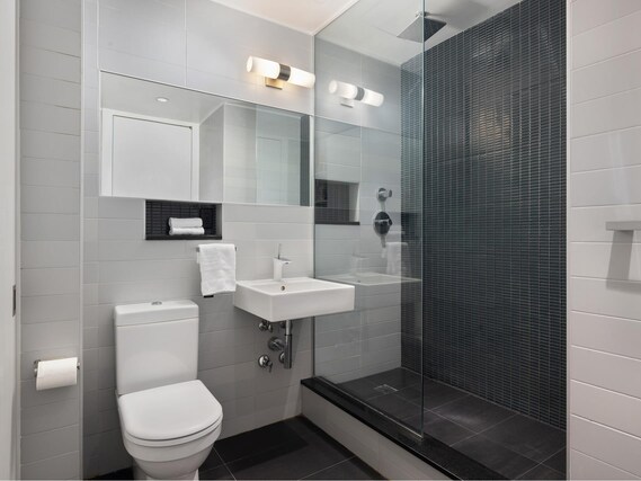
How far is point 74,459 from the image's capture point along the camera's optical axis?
56.4 inches

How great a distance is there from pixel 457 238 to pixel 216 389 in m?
1.93

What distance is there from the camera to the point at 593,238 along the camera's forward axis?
125cm

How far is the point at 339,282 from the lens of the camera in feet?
8.04

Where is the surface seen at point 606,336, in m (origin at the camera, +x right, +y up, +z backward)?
(0.91, -0.30, -1.22)

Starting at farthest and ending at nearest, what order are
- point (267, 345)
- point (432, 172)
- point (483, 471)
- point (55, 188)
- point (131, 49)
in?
point (432, 172) → point (267, 345) → point (131, 49) → point (483, 471) → point (55, 188)

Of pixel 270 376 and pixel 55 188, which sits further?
pixel 270 376

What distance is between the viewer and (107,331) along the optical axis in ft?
6.18

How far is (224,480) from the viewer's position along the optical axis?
6.24 feet

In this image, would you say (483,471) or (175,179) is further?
(175,179)

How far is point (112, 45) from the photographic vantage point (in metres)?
1.92

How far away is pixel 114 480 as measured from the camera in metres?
1.87

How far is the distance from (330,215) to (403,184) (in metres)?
0.60

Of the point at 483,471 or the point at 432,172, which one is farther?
the point at 432,172

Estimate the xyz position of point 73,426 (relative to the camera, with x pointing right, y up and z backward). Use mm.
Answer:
(-978, -736, -1431)

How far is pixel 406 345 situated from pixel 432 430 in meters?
0.49

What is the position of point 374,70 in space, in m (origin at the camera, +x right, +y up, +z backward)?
(0.33, 1.04, -2.28)

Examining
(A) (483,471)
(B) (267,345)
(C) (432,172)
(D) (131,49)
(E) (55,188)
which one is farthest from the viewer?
(C) (432,172)

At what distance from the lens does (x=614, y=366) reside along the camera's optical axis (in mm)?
1198

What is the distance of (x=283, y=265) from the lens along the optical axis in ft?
7.86

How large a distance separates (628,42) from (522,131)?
128 cm

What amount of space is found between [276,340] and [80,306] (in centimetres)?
124

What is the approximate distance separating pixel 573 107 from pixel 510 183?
4.00 feet
